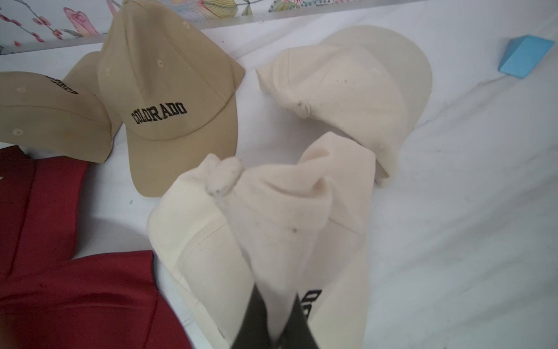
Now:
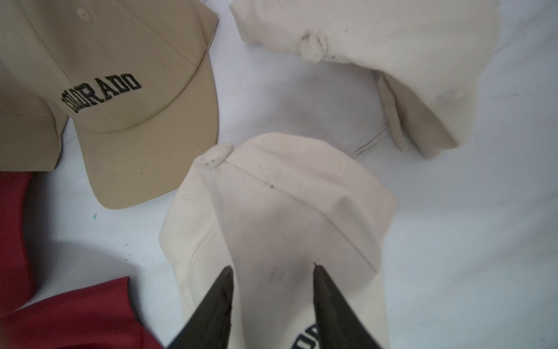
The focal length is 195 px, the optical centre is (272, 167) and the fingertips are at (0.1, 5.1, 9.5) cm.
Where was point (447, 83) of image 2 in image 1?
[374, 139]
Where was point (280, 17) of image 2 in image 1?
[287, 90]
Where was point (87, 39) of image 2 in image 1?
[159, 78]
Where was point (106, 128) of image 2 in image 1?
[155, 137]
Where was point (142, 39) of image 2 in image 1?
[193, 81]
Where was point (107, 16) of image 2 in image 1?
[175, 66]
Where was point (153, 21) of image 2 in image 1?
[202, 71]
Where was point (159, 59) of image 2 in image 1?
[201, 95]
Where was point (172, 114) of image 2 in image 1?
[203, 133]
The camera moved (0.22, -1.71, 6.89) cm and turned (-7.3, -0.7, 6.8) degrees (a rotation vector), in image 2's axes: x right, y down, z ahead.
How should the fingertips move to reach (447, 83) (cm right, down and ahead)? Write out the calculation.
Same point in image 1: (374, 139)
Lens distortion: small
Without the rotation = (374, 139) rotated by (7.3, 0.7, -6.8) degrees = (375, 100)
Parallax in x = 375 − 447 = -72 px
Pixels from centre = 375 − 272 = 103 px
Depth = (focal length × move right − pixels from centre × move ahead) ÷ parallax = (195 × 0.22 − 103 × 6.89) ÷ (-72) = (42.9 − 709.67) ÷ (-72) = -666.77 ÷ (-72) = 9.3 cm
Right of the camera ≈ 8.3 cm
Down from the camera ≈ -3.7 cm
Offset = (right, down, depth) − fingertips = (8.3, -3.7, 9.3) − (0.1, 5.1, 9.5) = (8.2, -8.8, -0.2) cm
Between the fingers? no
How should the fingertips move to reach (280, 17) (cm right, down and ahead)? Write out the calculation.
Same point in image 1: (287, 90)
Lens distortion: small
Without the rotation = (287, 90) rotated by (7.3, 0.7, -6.8) degrees = (279, 58)
Parallax in y = 58 − 17 = 41 px
Pixels from centre = 58 − 167 = -109 px
Depth = (focal length × move down − pixels from centre × move ahead) ÷ parallax = (195 × (-1.71) − (-109) × 6.89) ÷ 41 = (-333.45 − (-751.01)) ÷ 41 = 417.56 ÷ 41 = 10.2 cm
Right of the camera ≈ 0.4 cm
Down from the camera ≈ -7.3 cm
Offset = (right, down, depth) − fingertips = (0.4, -7.3, 10.2) − (0.1, 5.1, 9.5) = (0.3, -12.4, 0.7) cm
Between the fingers? no
